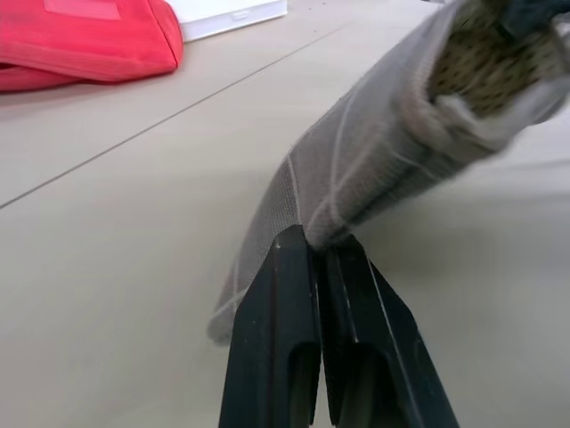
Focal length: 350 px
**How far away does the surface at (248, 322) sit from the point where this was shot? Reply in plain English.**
The camera sees the surface at (248, 322) at a depth of 0.064 m.

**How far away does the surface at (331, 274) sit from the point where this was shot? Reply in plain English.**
The camera sees the surface at (331, 274) at a depth of 0.069 m.

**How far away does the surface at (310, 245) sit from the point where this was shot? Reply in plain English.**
The camera sees the surface at (310, 245) at a depth of 0.075 m.

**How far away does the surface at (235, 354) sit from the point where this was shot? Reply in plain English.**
The camera sees the surface at (235, 354) at a depth of 0.061 m.

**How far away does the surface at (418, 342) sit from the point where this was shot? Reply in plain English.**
The camera sees the surface at (418, 342) at a depth of 0.061 m.

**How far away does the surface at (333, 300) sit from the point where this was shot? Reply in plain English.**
The camera sees the surface at (333, 300) at a depth of 0.066 m.

